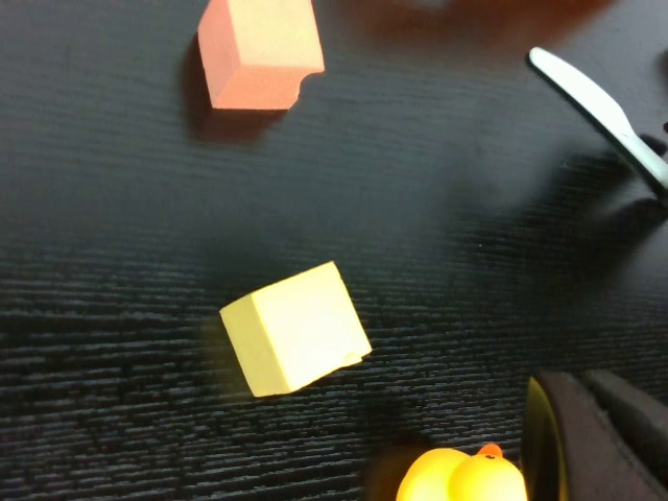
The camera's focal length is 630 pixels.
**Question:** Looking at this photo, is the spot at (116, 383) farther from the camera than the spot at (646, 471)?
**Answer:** Yes

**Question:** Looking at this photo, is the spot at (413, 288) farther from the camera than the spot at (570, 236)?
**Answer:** No

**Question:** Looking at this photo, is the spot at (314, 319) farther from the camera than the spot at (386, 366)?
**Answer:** No

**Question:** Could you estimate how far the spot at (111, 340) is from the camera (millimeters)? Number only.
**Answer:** 224

